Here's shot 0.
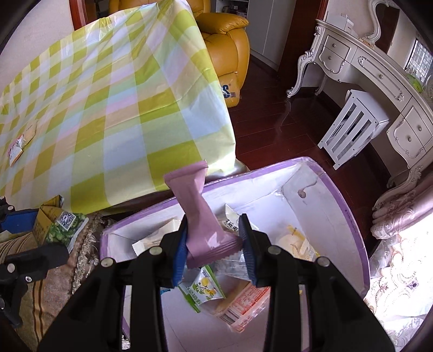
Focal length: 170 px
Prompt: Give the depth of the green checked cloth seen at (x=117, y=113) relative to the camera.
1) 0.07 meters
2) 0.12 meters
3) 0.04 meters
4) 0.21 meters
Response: 4

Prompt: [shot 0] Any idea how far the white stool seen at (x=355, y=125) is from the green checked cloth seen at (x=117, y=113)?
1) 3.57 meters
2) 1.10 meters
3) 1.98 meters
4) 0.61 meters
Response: 2

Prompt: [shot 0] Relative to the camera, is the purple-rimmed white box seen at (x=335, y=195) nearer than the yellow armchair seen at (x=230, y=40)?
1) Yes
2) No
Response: 1

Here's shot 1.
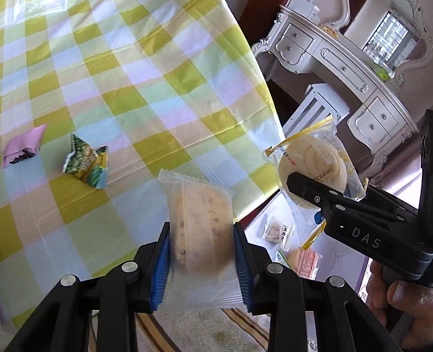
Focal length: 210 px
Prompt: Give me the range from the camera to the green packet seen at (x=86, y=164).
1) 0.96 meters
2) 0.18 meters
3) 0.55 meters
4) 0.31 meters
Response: 2

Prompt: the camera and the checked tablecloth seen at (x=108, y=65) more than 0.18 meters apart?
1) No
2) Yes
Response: 2

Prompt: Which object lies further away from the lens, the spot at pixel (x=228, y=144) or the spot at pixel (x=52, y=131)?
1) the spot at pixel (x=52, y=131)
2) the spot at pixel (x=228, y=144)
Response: 2

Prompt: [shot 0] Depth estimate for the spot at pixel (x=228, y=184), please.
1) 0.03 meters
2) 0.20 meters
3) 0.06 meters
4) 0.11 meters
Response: 2

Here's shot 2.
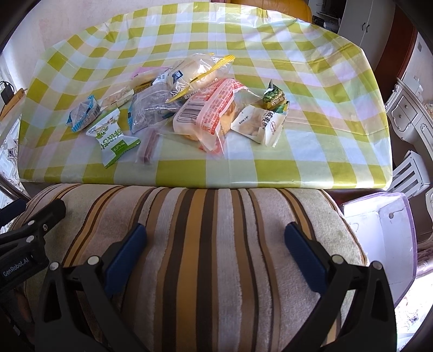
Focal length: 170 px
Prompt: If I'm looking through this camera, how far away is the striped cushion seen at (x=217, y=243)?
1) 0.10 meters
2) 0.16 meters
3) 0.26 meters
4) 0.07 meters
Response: 1

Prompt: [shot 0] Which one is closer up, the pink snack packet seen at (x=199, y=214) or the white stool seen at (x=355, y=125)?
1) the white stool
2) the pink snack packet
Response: 2

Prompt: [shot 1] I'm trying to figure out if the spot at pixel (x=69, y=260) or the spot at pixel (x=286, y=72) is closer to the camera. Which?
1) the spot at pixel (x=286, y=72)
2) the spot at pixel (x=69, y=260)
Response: 2

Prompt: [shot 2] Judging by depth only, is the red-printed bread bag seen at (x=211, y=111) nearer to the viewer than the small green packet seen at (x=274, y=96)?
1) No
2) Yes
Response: 2

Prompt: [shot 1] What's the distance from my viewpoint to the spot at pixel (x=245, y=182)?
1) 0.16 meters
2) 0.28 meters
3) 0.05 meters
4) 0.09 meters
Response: 2

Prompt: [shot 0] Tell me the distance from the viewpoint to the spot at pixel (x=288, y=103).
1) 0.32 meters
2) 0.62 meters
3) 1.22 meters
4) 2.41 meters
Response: 3

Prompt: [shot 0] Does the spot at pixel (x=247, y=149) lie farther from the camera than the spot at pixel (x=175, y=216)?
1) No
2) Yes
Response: 2

